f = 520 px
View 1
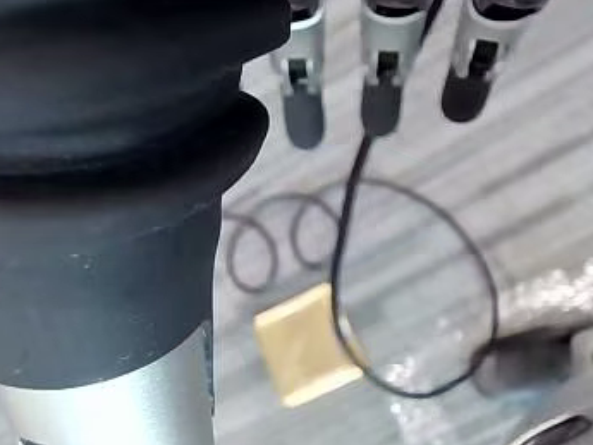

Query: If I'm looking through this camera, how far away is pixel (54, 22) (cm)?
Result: 4.3
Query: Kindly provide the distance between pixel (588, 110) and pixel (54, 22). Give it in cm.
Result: 61.3
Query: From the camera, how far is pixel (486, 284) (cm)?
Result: 56.0
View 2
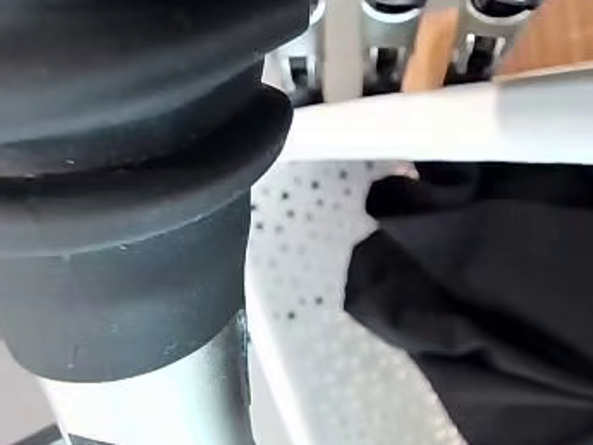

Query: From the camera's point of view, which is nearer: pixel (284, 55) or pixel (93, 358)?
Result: pixel (93, 358)
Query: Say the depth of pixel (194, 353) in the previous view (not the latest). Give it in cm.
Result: 7.1
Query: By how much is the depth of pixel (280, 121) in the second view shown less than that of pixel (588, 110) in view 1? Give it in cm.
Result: 47.3
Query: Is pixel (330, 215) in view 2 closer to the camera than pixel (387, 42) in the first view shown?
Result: No.
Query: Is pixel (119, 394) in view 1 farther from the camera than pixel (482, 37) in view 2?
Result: No.
